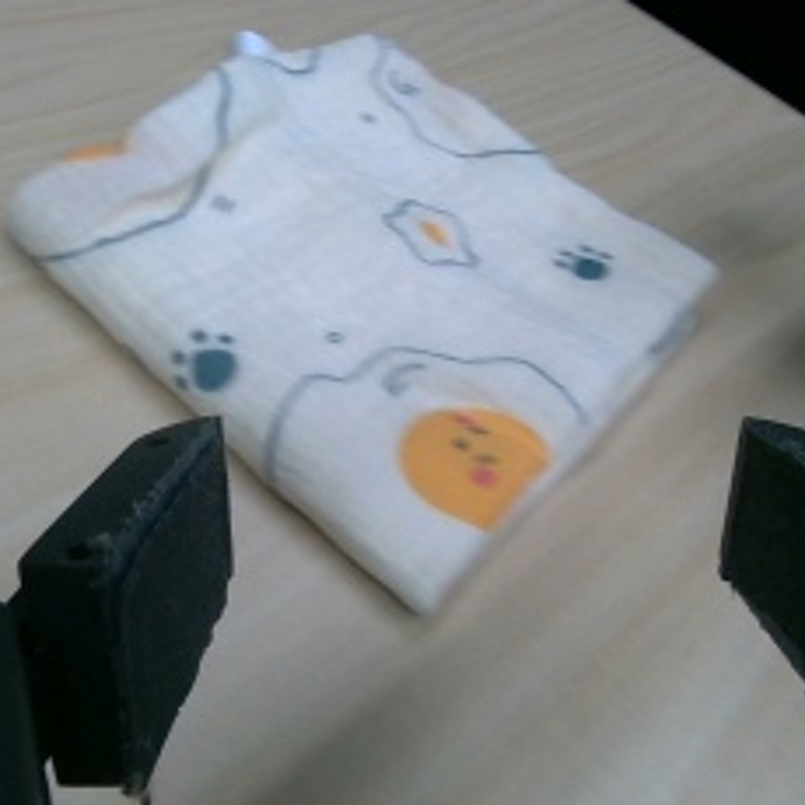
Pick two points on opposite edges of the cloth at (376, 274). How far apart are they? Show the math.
Physical size ≈ 14.9 cm
Endpoints: (175, 97), (579, 454)
Apparent size = sqrt((579 - 175)^2 + (454 - 97)^2) = 539 px
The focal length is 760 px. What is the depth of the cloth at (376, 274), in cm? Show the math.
Depth = focal length * physical size / apparent size = 760 * 14.9 / 539 = 21.0 cm
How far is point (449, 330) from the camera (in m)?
0.197
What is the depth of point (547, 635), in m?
0.164
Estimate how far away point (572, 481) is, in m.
0.193
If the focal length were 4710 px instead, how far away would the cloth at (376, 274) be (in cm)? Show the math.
Depth = focal length * physical size / apparent size = 4710 * 14.9 / 539 = 130.2 cm
